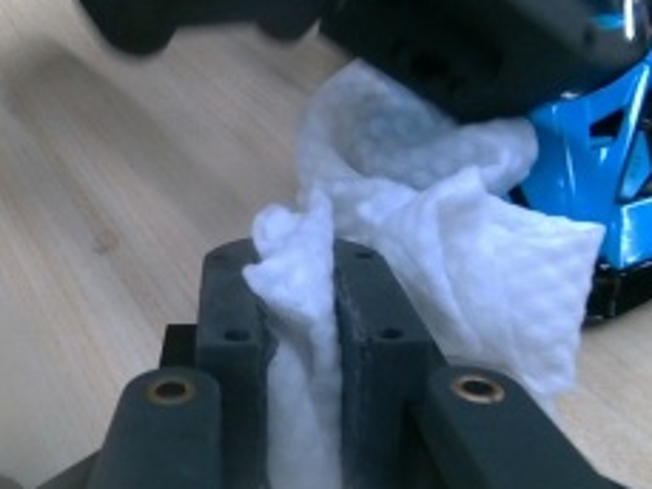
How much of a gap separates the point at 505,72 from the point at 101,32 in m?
0.06

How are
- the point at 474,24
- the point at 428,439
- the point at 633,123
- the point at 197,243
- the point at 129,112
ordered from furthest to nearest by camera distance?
the point at 129,112, the point at 197,243, the point at 633,123, the point at 474,24, the point at 428,439

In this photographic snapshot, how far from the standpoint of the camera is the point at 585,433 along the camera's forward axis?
10.3cm

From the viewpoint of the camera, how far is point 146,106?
154mm

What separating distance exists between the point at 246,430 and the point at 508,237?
0.146 ft

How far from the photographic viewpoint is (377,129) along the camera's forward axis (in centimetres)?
9.9

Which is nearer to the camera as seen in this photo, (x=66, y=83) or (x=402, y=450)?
(x=402, y=450)

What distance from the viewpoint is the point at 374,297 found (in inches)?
3.07

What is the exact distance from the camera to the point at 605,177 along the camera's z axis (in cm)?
10.5

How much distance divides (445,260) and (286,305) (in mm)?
24

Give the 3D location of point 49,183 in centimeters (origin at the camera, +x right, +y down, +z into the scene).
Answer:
(-6.7, -1.5, 14.3)

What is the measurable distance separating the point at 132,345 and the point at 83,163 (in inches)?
2.09

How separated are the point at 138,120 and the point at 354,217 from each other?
8.0 cm

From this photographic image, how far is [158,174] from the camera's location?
0.14 metres

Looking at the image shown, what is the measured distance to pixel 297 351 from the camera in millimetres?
81

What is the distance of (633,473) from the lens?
0.10 metres

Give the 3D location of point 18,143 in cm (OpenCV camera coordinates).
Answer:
(-8.0, -2.7, 15.2)

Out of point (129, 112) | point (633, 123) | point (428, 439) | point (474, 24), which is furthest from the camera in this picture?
point (129, 112)

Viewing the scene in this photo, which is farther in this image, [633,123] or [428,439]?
[633,123]

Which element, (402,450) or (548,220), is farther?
(548,220)

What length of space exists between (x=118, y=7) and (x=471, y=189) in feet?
0.17

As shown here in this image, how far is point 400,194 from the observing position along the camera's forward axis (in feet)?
0.31

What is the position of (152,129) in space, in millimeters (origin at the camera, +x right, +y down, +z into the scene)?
(-43, -29, 149)
